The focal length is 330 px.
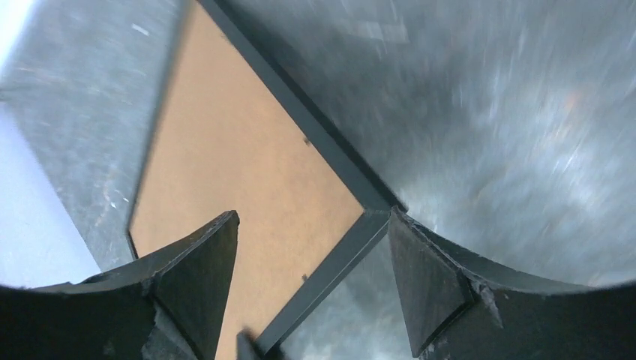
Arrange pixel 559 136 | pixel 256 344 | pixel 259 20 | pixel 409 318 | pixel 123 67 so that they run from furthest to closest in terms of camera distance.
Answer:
1. pixel 123 67
2. pixel 259 20
3. pixel 256 344
4. pixel 559 136
5. pixel 409 318

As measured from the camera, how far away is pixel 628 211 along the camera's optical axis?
24.3cm

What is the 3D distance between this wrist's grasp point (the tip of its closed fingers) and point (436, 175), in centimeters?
19.1

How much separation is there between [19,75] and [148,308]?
77.4 centimetres

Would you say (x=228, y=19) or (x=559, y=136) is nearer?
(x=559, y=136)

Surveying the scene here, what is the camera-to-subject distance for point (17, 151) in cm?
70.3

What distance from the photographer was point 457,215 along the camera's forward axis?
0.303m

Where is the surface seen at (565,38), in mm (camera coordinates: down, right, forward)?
(-102, 179, 230)

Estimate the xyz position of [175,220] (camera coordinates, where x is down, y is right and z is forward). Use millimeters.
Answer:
(60, -216, 494)

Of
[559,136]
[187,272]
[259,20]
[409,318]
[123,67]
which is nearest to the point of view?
[187,272]

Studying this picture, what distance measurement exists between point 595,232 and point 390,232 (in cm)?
22.0

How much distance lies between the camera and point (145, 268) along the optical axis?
0.082 meters

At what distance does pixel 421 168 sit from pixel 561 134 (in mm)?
110

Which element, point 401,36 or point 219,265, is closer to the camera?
point 219,265

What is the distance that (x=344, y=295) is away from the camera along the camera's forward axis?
1.299 ft

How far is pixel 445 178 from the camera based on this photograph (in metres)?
0.298

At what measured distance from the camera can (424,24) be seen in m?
0.268

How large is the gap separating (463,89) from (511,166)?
0.249ft

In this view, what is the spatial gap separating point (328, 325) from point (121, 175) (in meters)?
0.413

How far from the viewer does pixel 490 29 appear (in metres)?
0.248

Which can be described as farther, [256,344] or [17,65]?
[17,65]

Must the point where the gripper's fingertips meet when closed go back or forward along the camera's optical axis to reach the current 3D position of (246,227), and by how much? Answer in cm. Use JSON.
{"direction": "forward", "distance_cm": 17.8}

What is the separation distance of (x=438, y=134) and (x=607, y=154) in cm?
12.0

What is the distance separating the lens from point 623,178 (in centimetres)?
23.9

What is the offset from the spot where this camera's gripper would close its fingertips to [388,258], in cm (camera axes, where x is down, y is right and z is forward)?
(6.7, 8.0, 20.2)

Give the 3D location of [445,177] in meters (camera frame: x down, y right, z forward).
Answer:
(-0.003, 0.119, 0.298)

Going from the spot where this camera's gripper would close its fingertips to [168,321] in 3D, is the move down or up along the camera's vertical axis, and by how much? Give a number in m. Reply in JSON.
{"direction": "down", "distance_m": 0.017}
